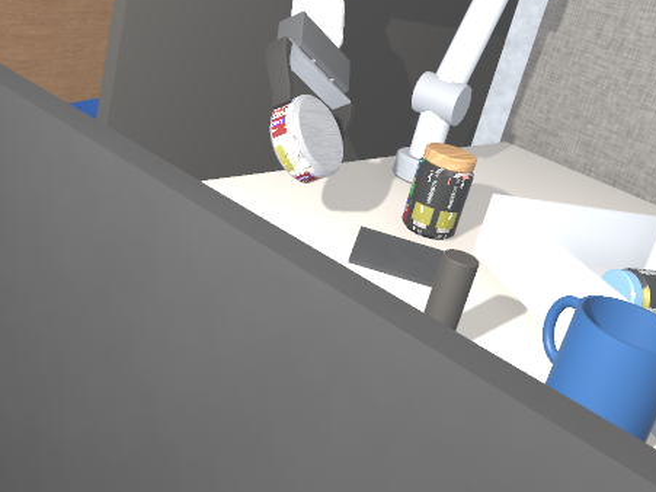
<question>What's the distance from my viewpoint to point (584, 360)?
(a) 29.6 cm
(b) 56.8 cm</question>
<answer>(b) 56.8 cm</answer>
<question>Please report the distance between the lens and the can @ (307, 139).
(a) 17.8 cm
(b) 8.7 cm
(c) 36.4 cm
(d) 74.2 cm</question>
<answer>(d) 74.2 cm</answer>
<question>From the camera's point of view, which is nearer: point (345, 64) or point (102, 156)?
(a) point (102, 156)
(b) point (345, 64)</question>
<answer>(a) point (102, 156)</answer>
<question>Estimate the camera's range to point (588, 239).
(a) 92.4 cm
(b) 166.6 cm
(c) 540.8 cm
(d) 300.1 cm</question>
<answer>(a) 92.4 cm</answer>
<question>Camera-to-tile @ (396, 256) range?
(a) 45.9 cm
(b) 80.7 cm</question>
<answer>(b) 80.7 cm</answer>
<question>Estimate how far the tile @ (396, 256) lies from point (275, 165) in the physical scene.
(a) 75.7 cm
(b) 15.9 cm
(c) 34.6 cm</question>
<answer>(c) 34.6 cm</answer>
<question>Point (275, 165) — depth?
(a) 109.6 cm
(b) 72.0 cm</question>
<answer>(a) 109.6 cm</answer>
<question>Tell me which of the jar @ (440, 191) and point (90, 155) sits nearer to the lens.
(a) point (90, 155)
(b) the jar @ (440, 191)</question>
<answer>(a) point (90, 155)</answer>
